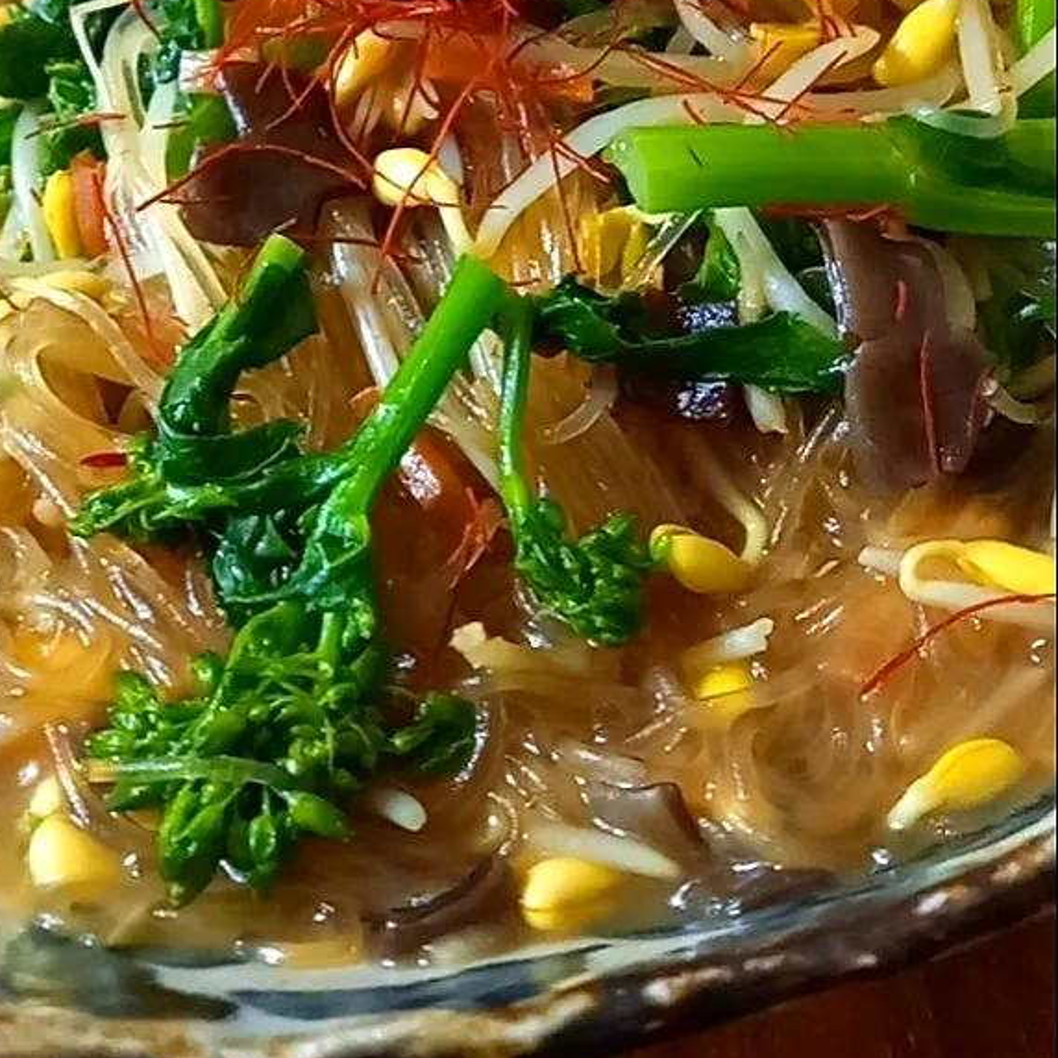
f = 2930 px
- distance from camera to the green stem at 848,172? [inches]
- Approximately 14.6in.
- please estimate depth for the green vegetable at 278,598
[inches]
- That's 14.3in.
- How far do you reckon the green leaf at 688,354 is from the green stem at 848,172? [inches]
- approx 1.2in
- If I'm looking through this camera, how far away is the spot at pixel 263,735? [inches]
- Close to 13.8in.
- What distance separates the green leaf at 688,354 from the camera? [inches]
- Looks like 14.8in.
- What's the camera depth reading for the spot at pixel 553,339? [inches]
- It's roughly 14.8in from the lens.
